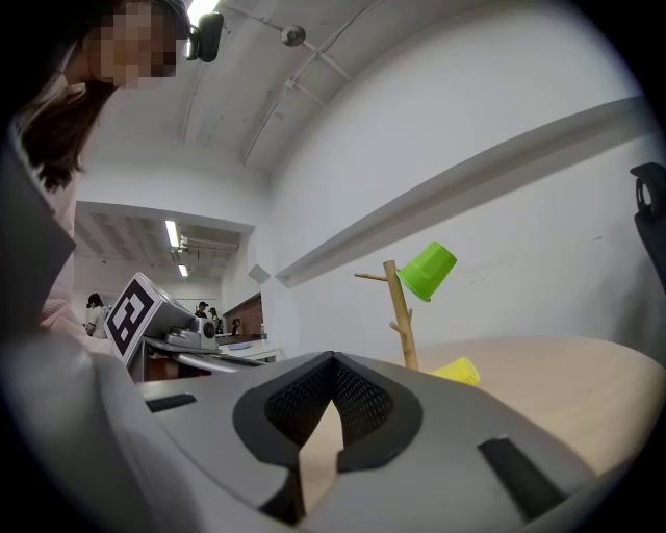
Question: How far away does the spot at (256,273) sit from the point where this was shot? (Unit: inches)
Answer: 67.0

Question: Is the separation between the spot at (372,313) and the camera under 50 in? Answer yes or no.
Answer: yes

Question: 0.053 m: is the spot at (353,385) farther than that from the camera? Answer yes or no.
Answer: yes

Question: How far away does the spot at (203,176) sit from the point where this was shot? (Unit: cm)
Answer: 143.5

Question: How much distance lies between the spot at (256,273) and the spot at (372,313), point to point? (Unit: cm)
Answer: 137.8

